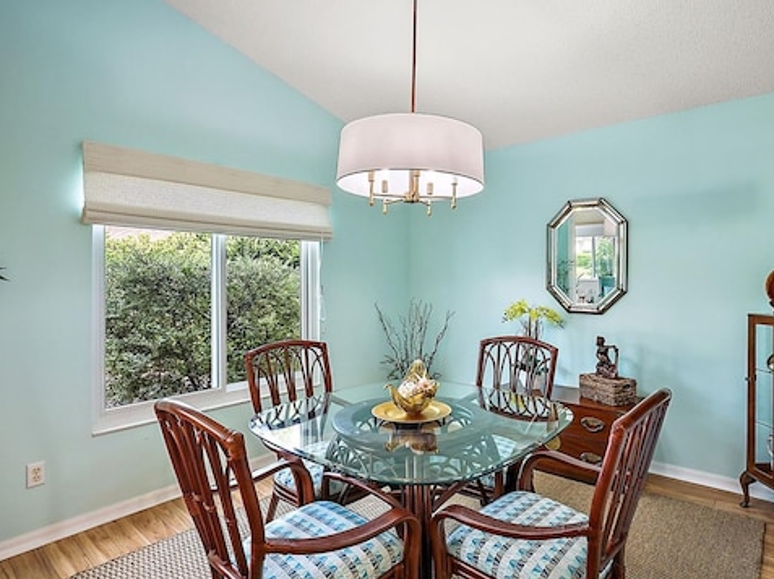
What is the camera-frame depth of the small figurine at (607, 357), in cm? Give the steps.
Opposite edges: (603, 337), (603, 377)
True span across the line of sight ≈ 26.2 cm
Apparent span = 377 − 337 = 40 px
Focal length ≈ 490 px
Depth = focal length × true span / apparent span = 490 × 26.2 / 40 = 320.9 cm
